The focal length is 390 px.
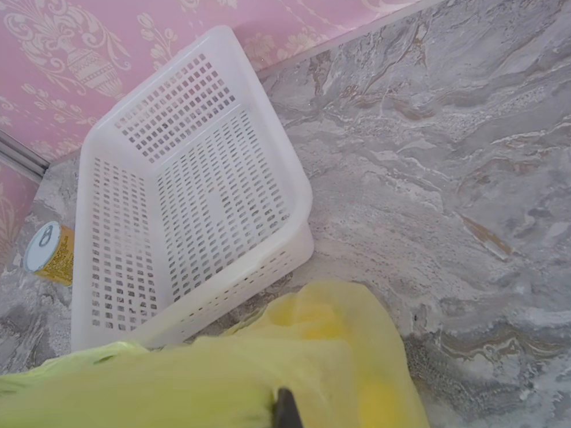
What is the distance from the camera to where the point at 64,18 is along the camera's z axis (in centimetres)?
55.4

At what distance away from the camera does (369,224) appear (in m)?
0.39

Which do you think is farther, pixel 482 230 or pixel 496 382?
pixel 482 230

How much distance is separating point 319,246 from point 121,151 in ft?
1.13

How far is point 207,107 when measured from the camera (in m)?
0.56

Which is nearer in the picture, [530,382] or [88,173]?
[530,382]

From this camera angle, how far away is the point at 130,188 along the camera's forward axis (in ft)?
1.80

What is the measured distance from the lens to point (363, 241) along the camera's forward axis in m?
0.39

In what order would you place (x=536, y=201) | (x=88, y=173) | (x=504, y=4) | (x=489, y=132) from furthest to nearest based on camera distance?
(x=88, y=173) → (x=504, y=4) → (x=489, y=132) → (x=536, y=201)

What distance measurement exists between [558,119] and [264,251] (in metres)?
0.28

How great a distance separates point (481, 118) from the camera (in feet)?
1.26

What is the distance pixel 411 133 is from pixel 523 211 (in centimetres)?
13.1

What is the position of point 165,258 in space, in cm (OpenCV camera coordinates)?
(-15.9, 5.4, 50.7)

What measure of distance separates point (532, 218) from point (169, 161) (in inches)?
18.83

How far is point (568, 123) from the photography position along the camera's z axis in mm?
344

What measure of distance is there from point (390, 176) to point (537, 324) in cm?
17.3

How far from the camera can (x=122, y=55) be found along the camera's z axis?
609 mm

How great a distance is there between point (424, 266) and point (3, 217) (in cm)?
83.7

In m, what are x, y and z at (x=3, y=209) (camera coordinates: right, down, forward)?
(-0.593, -0.009, 0.788)

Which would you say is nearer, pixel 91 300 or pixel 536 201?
pixel 536 201

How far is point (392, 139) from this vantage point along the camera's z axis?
42.3 centimetres

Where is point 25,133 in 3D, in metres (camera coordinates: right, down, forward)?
(-0.548, -0.160, 0.781)

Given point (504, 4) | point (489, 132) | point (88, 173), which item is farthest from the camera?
point (88, 173)
